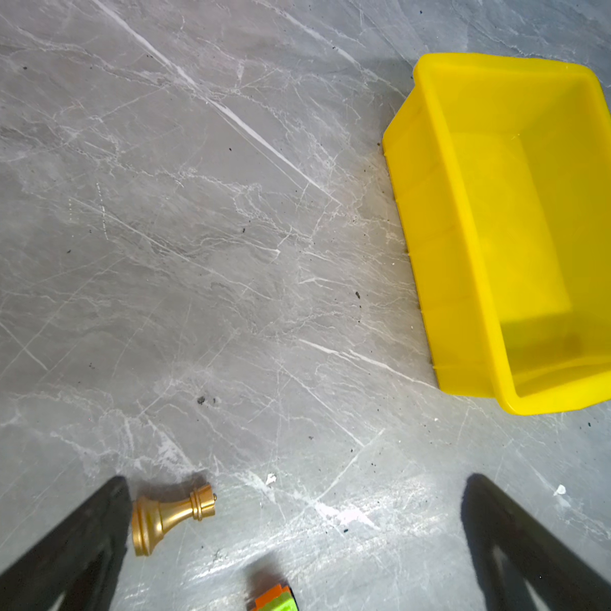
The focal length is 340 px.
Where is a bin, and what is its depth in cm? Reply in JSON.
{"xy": [554, 325], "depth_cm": 31.8}
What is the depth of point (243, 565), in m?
0.219
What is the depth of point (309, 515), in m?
0.234
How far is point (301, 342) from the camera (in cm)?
25.8
